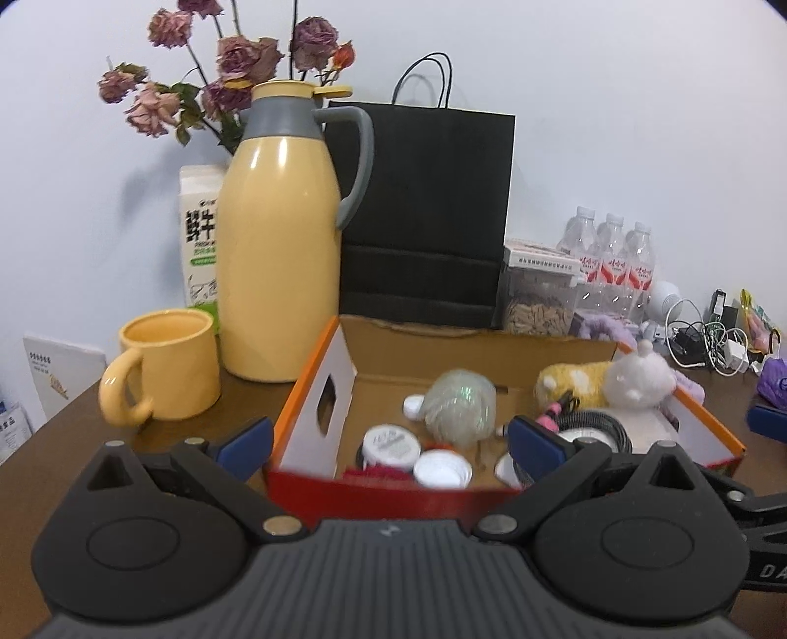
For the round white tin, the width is 4.2 cm.
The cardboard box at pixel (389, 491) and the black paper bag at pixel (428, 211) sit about 38.6 cm from each other.
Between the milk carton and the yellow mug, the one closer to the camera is the yellow mug.
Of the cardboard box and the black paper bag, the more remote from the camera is the black paper bag.
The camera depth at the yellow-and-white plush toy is 27.8 cm.
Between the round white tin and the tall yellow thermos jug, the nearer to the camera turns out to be the round white tin.
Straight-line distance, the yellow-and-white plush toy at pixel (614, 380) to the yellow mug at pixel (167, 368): 38.4 cm.
